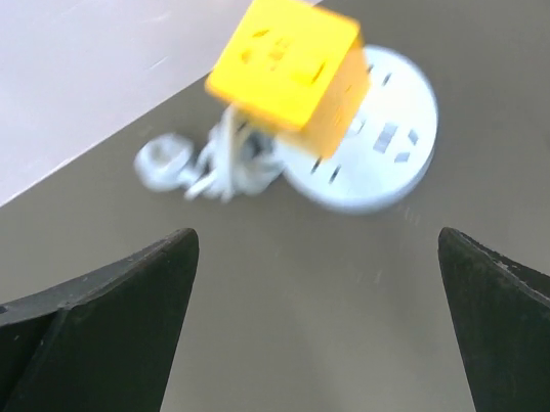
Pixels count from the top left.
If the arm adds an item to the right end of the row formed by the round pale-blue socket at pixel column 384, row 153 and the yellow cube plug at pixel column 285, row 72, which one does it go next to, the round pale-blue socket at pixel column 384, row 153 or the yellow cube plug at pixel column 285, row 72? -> The round pale-blue socket.
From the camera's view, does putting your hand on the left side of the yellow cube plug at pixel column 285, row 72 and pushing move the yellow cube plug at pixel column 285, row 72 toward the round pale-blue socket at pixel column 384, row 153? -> Yes.
